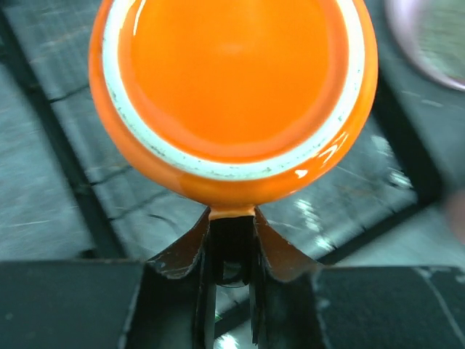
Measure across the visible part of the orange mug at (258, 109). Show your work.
True size ≈ 8.1 cm
Edge pixels: (96, 109), (370, 109)
Size in the image = 370 − 96 = 274 px
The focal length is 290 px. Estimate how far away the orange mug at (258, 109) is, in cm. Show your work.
Depth = focal length × true size ÷ size in the image = 290 × 8.1 ÷ 274 = 8.6 cm
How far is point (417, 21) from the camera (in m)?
0.327
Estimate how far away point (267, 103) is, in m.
0.082
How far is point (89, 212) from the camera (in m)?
0.276
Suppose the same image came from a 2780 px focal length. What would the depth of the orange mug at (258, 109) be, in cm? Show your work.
Depth = focal length × true size ÷ size in the image = 2780 × 8.1 ÷ 274 = 82.2 cm
